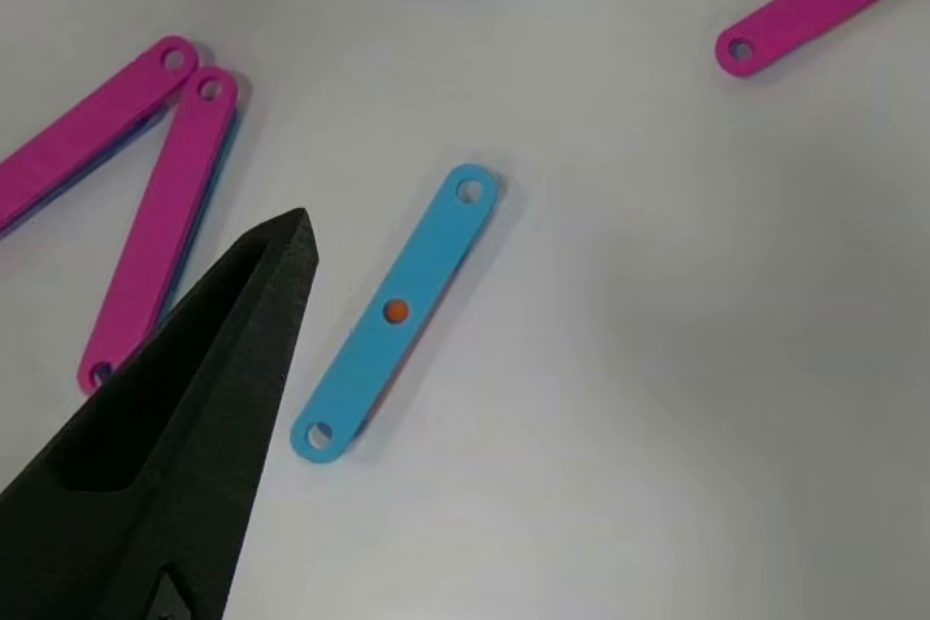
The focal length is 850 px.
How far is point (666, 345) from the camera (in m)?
0.304
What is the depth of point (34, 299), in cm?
32.0
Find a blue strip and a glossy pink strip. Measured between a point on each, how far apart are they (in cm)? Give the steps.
Blue strip: pixel (360, 372), depth ≈ 29.6 cm
Glossy pink strip: pixel (135, 92), depth ≈ 31.8 cm
Gap across the image ≈ 13.7 cm
Depth gap = 31.8 - 29.6 = 2.2 cm
Distance = sqrt(gap across the image^2 + depth gap^2) = sqrt(13.7^2 + 2.2^2) = 13.9 cm
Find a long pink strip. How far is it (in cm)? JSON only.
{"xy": [181, 177], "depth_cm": 31.2}
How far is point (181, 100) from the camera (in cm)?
31.6
